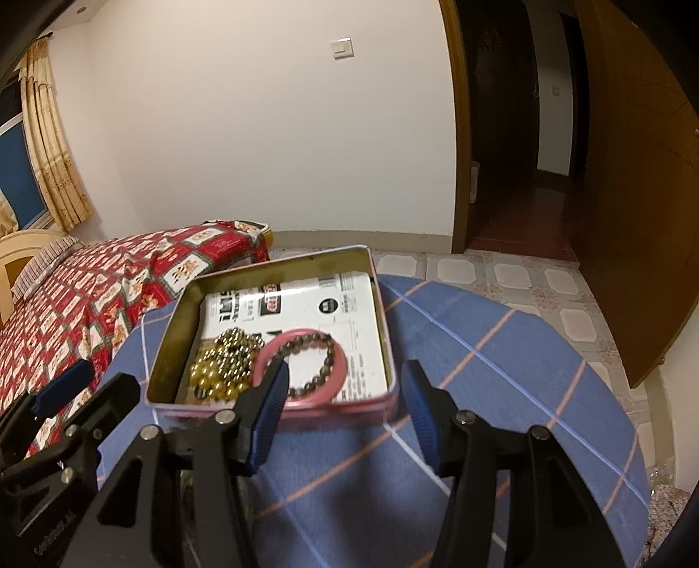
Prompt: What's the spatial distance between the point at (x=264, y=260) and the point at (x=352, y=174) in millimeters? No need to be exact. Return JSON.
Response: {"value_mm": 855}

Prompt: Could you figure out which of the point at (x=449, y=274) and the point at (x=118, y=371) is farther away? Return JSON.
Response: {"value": "point at (x=449, y=274)"}

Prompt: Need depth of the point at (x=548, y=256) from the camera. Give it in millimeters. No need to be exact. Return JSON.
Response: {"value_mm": 1177}

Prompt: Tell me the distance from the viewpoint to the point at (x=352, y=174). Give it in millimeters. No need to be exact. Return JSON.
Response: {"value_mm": 1179}

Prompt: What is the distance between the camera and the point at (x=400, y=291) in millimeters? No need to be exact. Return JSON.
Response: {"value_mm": 263}

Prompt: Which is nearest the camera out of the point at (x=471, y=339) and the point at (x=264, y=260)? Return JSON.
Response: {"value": "point at (x=471, y=339)"}

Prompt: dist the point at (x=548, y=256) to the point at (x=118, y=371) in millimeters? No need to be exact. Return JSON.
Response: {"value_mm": 1761}

